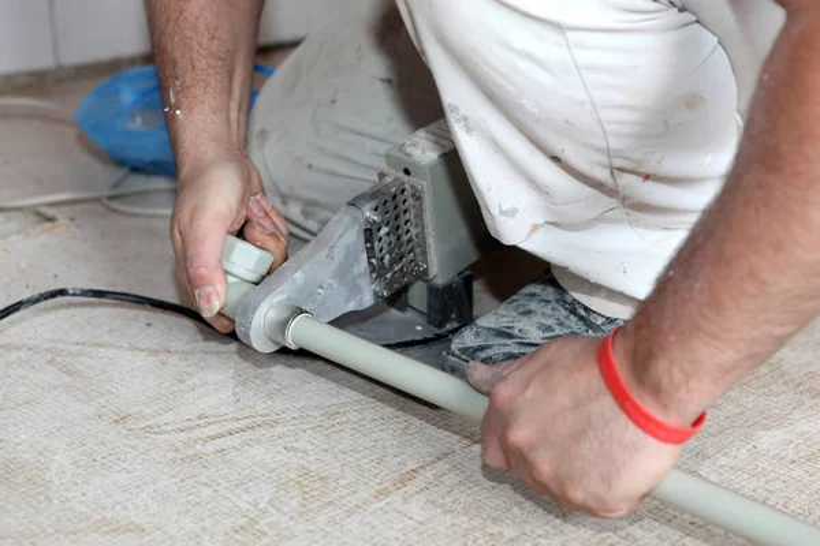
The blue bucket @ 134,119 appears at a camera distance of 139.9 cm.
